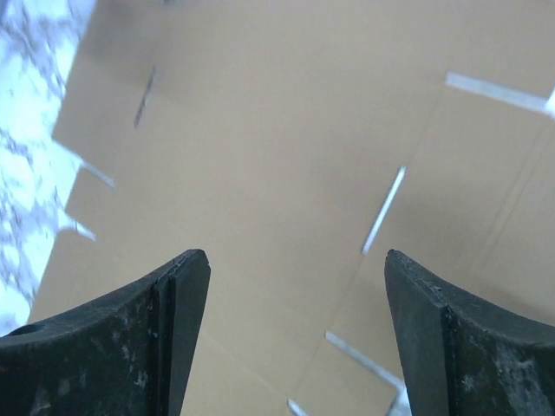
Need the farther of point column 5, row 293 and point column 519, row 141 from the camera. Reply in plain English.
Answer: Point column 5, row 293, by depth.
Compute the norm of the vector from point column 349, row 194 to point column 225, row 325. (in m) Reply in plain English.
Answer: The distance is about 0.142m.
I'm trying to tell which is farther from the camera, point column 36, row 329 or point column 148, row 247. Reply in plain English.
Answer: Point column 148, row 247 is the more distant one.
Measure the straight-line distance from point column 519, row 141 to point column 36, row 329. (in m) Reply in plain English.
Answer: They're about 0.229m apart.
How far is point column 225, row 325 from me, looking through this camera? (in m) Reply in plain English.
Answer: About 0.298m from the camera.
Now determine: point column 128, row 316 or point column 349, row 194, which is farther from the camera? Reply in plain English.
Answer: That's point column 349, row 194.
